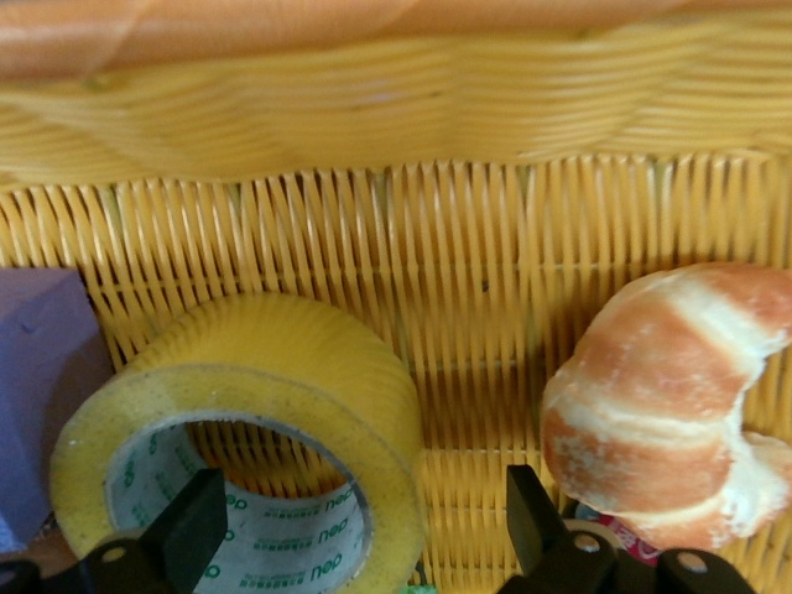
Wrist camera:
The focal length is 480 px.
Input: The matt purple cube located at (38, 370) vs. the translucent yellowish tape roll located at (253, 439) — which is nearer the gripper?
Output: the translucent yellowish tape roll
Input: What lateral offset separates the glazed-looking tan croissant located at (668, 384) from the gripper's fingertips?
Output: 8.3 cm to the right
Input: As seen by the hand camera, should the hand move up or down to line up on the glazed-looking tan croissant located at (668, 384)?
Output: up
